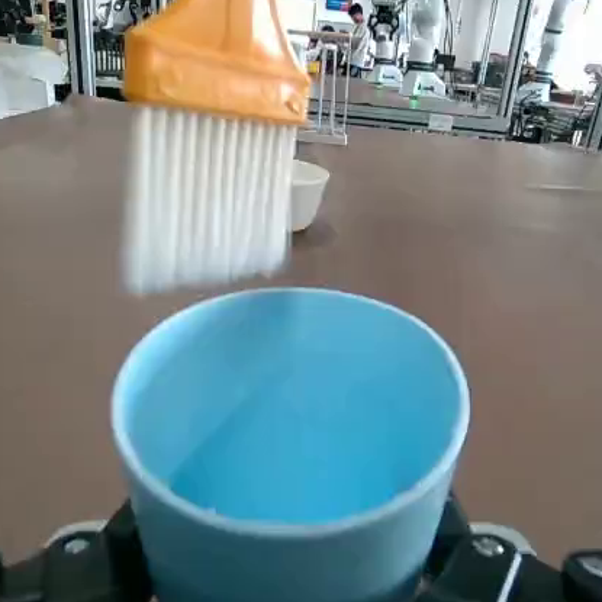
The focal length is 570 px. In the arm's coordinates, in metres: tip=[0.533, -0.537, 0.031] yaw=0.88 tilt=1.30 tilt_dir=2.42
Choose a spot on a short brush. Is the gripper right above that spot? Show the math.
Short brush: pixel (215, 110)
Going straight down, the gripper lands at: (300, 483)
Offset right in the picture: about -0.026 m
Offset up in the picture: about 0.007 m
Picture right, in the arm's axes = (cos(yaw), sin(yaw)) = (cos(0.88), sin(0.88)) = (0.637, 0.771)
Picture up, in the arm's axes = (-sin(yaw), cos(yaw)) = (-0.771, 0.637)
Move = offset right * picture right + offset up * picture up = -0.026 * (0.637, 0.771) + 0.007 * (-0.771, 0.637) = (-0.022, -0.016) m
Goal = tip + move = (0.533, -0.537) + (-0.022, -0.016) = (0.511, -0.553) m
Distance to move = sqrt((-0.022)^2 + (-0.016)^2) = 0.027 m
Lined up (within 0.02 m)? 0.027 >= 0.02, so no
